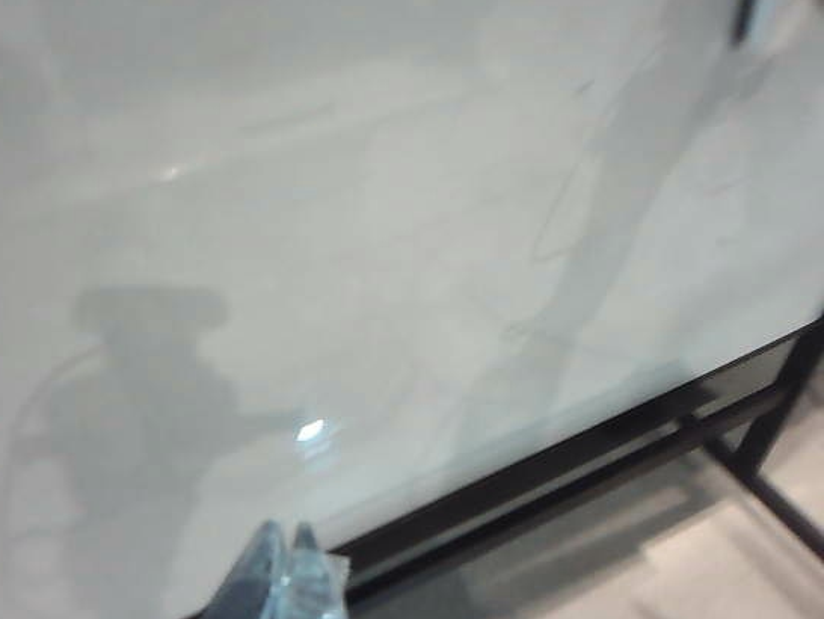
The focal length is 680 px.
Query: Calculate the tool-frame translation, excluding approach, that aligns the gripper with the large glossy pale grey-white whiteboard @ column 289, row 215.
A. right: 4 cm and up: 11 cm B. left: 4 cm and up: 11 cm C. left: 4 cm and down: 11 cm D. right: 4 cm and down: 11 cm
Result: C
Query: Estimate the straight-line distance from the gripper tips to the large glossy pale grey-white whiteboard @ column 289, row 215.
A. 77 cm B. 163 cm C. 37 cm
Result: C
